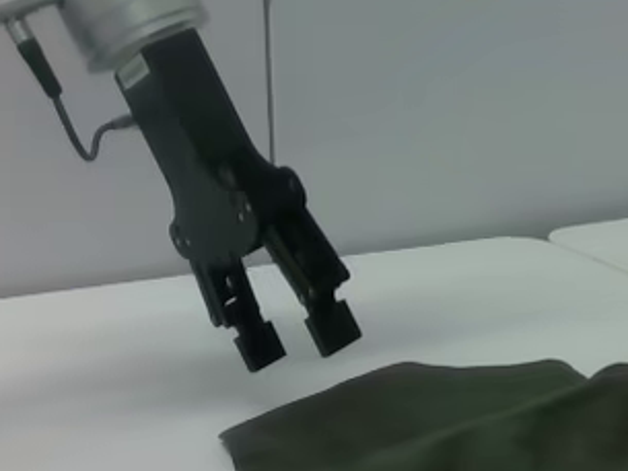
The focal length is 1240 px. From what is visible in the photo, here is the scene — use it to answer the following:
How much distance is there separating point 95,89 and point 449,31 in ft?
0.851

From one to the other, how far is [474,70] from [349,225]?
0.487 feet

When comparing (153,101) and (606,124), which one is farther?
(606,124)

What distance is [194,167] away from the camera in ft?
1.771

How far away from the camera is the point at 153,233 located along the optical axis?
2.828ft

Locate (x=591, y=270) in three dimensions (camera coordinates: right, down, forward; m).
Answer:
(0.188, 0.024, 0.837)

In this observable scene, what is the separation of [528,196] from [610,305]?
0.708 feet

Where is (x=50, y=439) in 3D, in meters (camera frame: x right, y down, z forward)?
(-0.122, 0.095, 0.598)

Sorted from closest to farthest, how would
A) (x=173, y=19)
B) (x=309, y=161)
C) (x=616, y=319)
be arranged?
1. (x=173, y=19)
2. (x=616, y=319)
3. (x=309, y=161)

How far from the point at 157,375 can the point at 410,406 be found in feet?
0.503

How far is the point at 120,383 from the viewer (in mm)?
664

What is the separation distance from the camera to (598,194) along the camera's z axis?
98.2cm

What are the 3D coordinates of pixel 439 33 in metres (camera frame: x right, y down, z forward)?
(0.091, -0.147, 0.900)

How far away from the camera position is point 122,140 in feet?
2.755

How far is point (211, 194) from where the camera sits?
1.783 feet

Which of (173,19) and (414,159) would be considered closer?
(173,19)

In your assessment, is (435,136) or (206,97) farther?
(435,136)

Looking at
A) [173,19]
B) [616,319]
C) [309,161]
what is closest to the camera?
[173,19]

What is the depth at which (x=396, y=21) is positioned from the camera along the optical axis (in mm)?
886

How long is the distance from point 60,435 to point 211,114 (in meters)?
0.177

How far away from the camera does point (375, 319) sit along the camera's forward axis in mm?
750

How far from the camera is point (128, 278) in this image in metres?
0.864

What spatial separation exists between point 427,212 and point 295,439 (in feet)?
1.279
